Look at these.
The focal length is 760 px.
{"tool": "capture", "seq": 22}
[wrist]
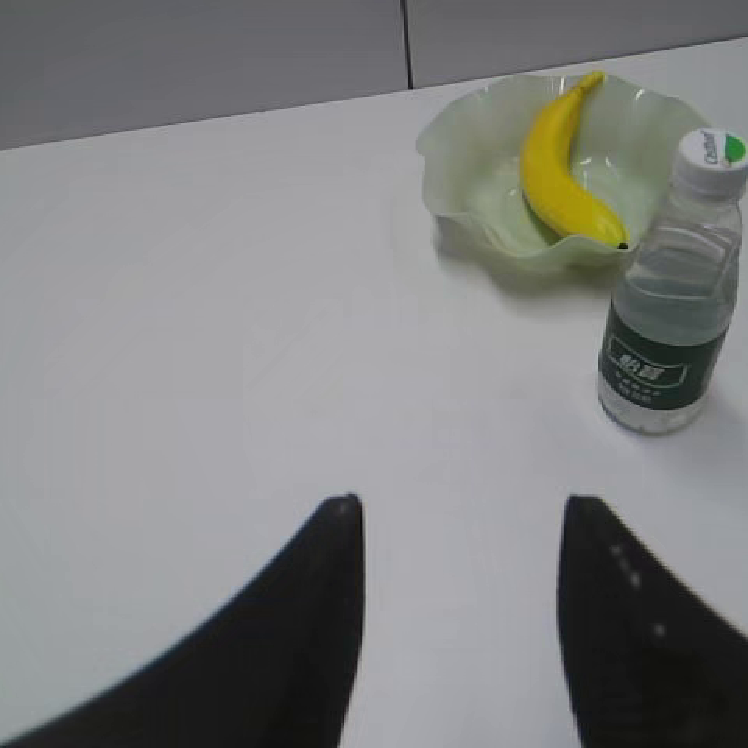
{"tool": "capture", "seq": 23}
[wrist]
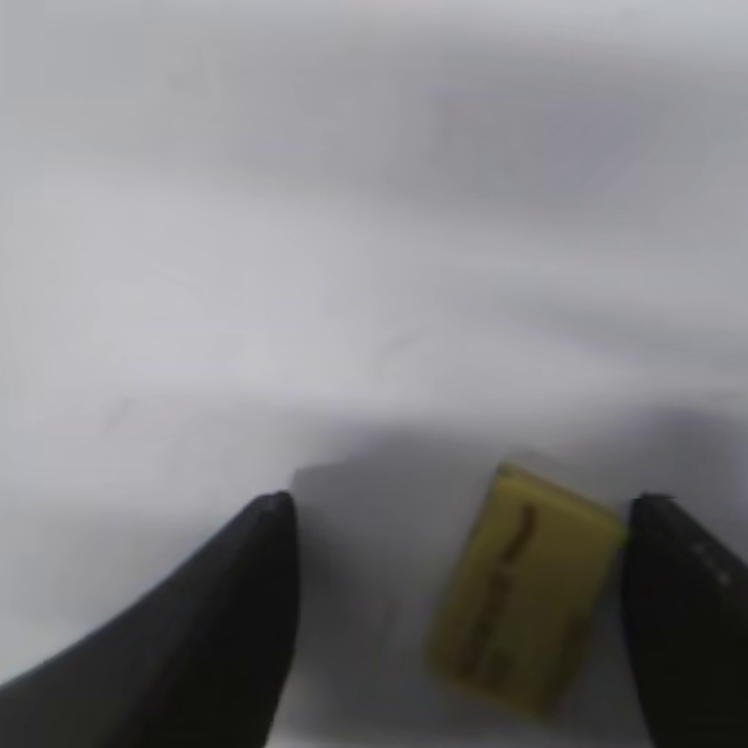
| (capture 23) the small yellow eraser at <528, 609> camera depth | 0.114 m |
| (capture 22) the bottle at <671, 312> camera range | 0.335 m |
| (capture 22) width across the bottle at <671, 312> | 0.049 m |
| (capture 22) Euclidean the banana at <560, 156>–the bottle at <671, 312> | 0.246 m |
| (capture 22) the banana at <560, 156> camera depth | 0.549 m |
